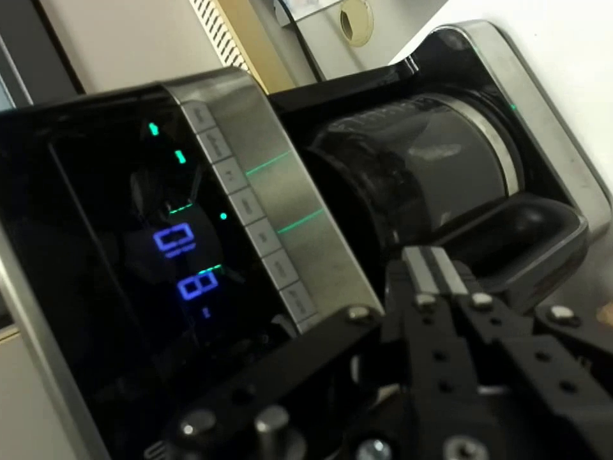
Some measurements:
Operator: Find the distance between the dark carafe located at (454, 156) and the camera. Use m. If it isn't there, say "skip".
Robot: 0.298
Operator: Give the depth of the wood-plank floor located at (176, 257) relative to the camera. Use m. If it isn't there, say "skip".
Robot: skip
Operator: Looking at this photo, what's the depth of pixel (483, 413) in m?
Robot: 0.077
